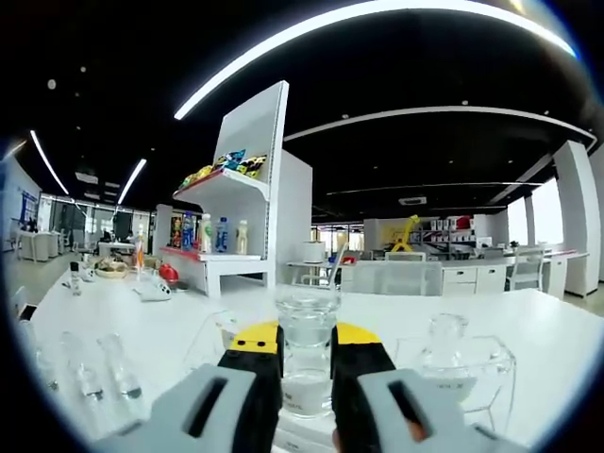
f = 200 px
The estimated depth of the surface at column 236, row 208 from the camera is 109.1 centimeters.
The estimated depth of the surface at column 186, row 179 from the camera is 112.9 centimeters.
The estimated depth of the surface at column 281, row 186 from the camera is 303.8 centimeters.
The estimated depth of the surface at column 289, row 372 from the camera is 9.2 centimeters.
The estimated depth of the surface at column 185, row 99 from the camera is 160.4 centimeters.
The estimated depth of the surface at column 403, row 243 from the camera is 221.5 centimeters.
